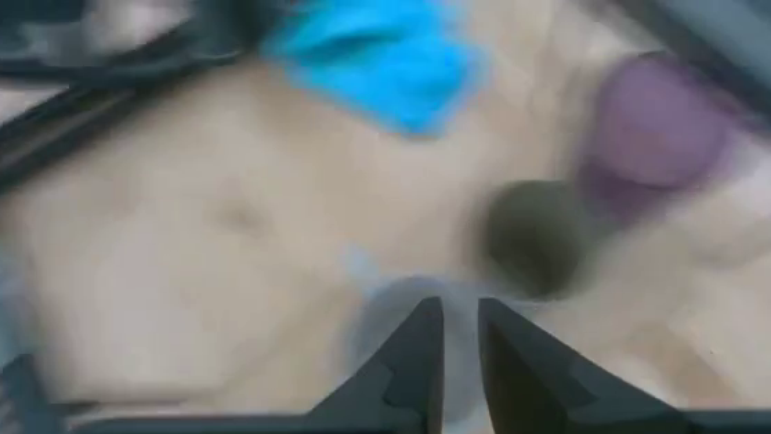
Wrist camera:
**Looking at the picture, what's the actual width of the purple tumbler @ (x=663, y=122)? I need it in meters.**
0.069 m

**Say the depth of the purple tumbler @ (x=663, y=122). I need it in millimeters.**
248 mm

